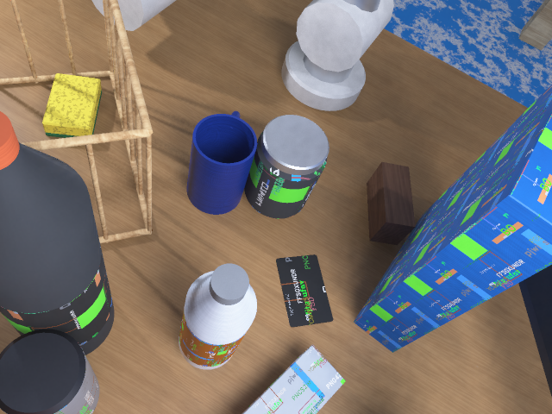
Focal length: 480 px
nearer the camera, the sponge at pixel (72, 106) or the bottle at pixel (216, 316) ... bottle
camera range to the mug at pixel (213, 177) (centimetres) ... 52.4
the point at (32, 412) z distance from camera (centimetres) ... 34.3
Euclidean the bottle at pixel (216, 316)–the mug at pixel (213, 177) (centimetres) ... 18.6
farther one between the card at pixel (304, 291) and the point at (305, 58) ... point at (305, 58)
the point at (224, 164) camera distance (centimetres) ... 50.4
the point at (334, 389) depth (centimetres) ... 48.3
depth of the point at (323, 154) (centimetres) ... 53.3
